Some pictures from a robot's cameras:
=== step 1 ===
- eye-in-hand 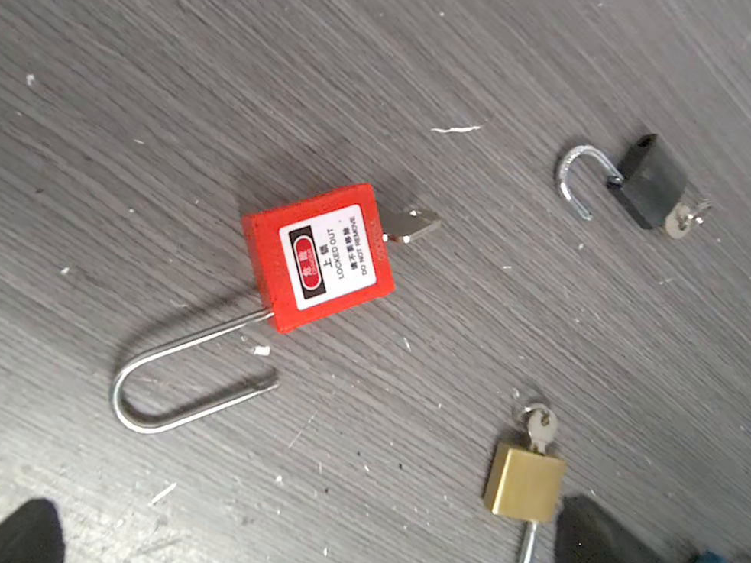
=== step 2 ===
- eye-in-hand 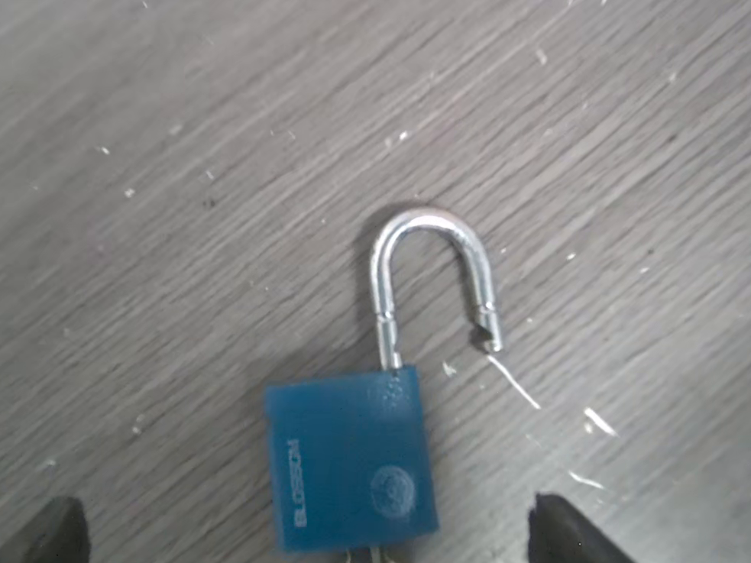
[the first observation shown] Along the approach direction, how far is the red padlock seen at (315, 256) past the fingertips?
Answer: 94 mm.
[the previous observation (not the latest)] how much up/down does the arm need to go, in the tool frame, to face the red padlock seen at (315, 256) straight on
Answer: Up by 4 mm.
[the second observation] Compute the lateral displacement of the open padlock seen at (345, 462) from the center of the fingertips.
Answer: Right by 11 mm.
